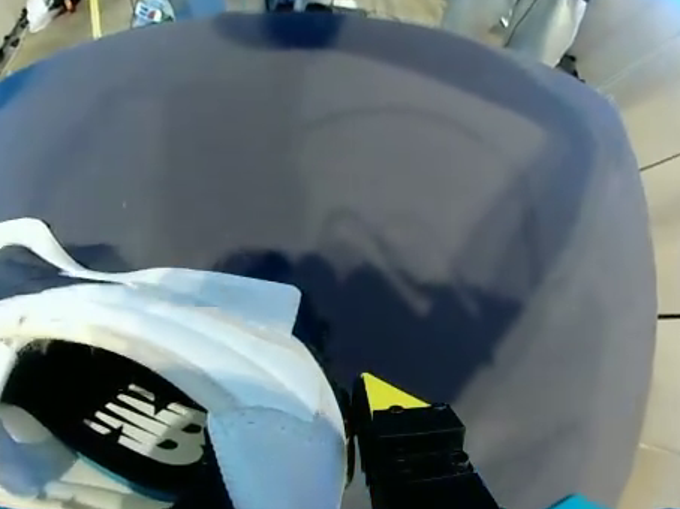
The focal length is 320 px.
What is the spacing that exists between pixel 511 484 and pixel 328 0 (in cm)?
122.4

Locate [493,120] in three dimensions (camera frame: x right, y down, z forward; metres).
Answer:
(0.174, -0.151, 0.305)

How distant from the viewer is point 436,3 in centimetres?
133.2

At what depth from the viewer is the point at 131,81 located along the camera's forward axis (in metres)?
0.243

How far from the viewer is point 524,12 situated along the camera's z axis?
0.584 metres

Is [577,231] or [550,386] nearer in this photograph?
[550,386]

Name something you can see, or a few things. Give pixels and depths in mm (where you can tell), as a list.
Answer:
- white shoe (129, 321): 82 mm
- dark insole (84, 412)
- dark counter (429, 189): 276 mm

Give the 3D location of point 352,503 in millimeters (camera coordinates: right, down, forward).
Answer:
(12, 227, 223)

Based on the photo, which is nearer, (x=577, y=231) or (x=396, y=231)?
(x=396, y=231)

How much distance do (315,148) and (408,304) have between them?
15.5 cm

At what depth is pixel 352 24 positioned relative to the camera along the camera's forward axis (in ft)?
0.966

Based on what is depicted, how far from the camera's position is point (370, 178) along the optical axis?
26.8 cm

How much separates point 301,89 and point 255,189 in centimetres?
11.1

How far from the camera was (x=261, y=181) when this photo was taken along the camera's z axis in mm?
252

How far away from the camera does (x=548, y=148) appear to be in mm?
317

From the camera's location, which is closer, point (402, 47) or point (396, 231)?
point (396, 231)

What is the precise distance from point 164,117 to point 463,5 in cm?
96.7

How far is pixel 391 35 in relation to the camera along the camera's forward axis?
0.986 ft
